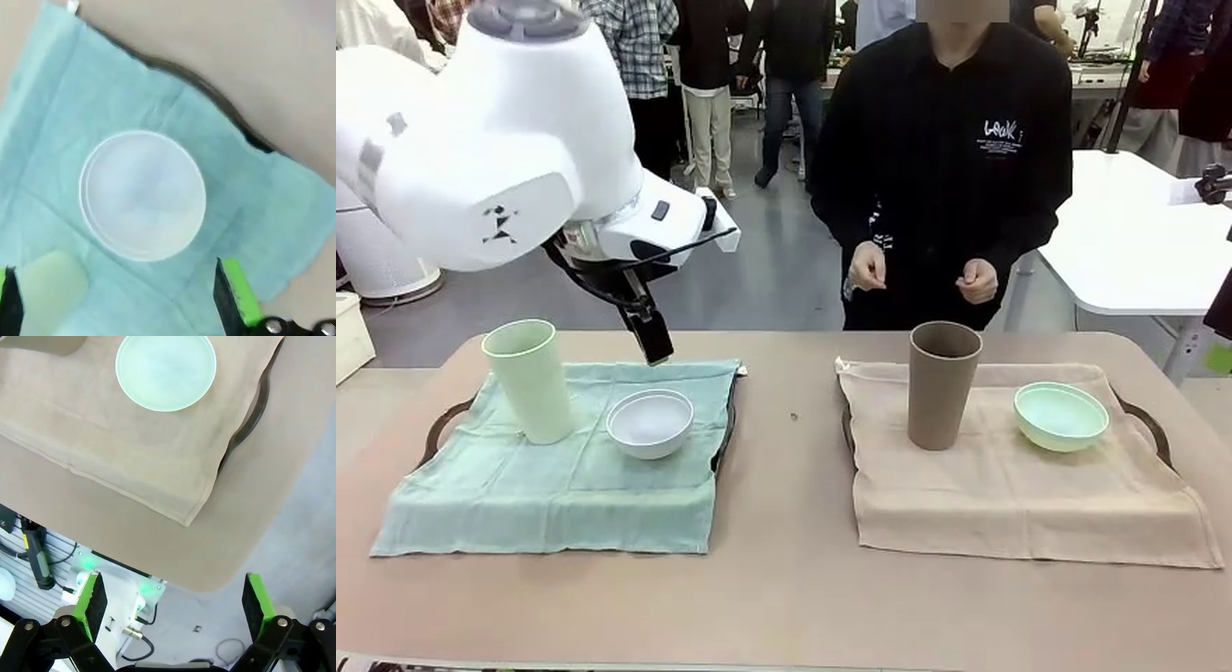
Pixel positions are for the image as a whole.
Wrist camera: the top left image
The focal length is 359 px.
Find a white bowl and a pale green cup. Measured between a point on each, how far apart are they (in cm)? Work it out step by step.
White bowl: at (141, 196), depth ~ 35.1 cm
Pale green cup: at (46, 299), depth ~ 31.5 cm
Difference in the image plane ~ 13.2 cm
Depth difference = 35.1 - 31.5 = 3.6 cm
Total distance = sqrt(difference in the image plane**2 + depth difference**2) = sqrt(13.2**2 + 3.6**2) = 13.7 cm
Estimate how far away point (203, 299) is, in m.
0.350
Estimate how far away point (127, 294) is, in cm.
38.5
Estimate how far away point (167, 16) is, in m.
0.325
